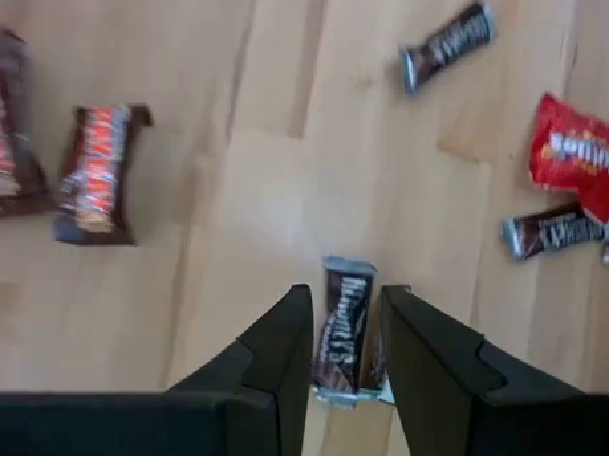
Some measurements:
distance camera the surface at (389, 432)
Use cm. Digits only.

27.0

Guess how far the surface at (146, 276) is from the lens. Use cm. Digits only.

24.4

Could you check if the surface at (300, 357) is closer to the camera than 3.5 cm? (yes/no)

No.

Tell me the distance between the surface at (146, 276) and the surface at (389, 432). Use cm. Digits only.

17.8

Which is further into the scene, the surface at (353, 65) or the surface at (441, 415)?

surface at (353, 65)

